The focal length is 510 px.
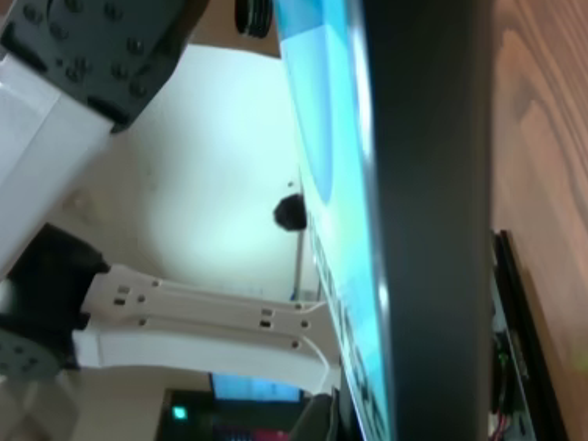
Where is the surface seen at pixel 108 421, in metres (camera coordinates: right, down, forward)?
(-1.292, 1.425, 3.736)

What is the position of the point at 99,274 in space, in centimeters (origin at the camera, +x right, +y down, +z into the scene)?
(-13.8, 3.9, 38.4)

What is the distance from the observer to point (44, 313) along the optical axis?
352 millimetres

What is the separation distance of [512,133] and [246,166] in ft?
7.841

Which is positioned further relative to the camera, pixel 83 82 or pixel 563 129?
pixel 563 129

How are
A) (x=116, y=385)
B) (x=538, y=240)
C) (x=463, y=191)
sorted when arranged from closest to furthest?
(x=463, y=191), (x=538, y=240), (x=116, y=385)

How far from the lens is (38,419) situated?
140.30 inches

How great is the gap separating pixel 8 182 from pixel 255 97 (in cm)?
233.2

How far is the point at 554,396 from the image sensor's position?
369 millimetres

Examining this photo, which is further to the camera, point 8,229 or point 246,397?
point 246,397

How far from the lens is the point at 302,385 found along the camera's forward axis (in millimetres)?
384

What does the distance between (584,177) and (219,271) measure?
3153 millimetres

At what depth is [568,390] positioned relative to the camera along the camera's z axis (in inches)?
13.88

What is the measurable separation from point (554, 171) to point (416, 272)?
1.380ft

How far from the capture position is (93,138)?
250 millimetres

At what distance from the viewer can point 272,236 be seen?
124.94 inches

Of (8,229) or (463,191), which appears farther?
(8,229)

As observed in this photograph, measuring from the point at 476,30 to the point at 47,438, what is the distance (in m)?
4.269

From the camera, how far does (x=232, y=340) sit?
14.50 inches

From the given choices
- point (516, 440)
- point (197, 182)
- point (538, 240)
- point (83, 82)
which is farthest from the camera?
point (197, 182)

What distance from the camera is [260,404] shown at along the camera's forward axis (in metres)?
2.022

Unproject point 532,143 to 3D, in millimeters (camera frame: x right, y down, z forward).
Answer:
(222, -72, 449)

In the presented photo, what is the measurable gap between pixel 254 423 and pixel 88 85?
1.968 metres
